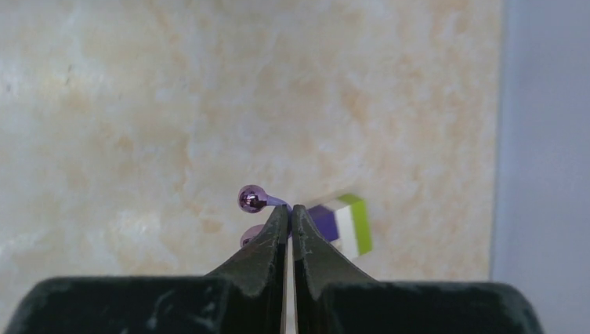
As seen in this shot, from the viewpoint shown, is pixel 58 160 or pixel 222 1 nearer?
pixel 58 160

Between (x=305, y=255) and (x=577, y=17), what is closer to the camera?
(x=305, y=255)

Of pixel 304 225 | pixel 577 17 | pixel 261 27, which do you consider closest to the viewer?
pixel 304 225

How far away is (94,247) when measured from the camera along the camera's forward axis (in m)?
0.302

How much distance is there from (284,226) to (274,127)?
24.9cm

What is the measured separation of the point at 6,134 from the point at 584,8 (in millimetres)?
626

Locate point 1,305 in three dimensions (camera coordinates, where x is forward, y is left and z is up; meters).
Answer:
(0.280, 0.241, -0.114)

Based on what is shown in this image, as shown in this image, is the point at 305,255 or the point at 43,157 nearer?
the point at 305,255

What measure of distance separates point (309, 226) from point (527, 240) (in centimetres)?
53.9

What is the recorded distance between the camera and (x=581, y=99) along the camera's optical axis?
42.4 centimetres

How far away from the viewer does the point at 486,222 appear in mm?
517

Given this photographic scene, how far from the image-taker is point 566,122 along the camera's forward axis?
0.443 metres

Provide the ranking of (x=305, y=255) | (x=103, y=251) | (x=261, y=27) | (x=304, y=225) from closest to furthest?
(x=305, y=255)
(x=304, y=225)
(x=103, y=251)
(x=261, y=27)

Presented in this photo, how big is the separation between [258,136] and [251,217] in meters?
0.086

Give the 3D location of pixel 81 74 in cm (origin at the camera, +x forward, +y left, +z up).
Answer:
(27.9, 17.6, 7.6)

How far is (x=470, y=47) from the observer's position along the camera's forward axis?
17.76 inches

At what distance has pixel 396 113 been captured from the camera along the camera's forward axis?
41.6 centimetres

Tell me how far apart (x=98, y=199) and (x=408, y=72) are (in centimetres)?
36.4

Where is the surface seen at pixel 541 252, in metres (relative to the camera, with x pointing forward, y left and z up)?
(0.494, -0.368, -0.128)

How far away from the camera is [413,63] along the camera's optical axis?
0.415 meters

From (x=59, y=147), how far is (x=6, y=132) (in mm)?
36

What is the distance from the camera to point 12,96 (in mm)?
263

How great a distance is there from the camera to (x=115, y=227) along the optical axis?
1.005ft
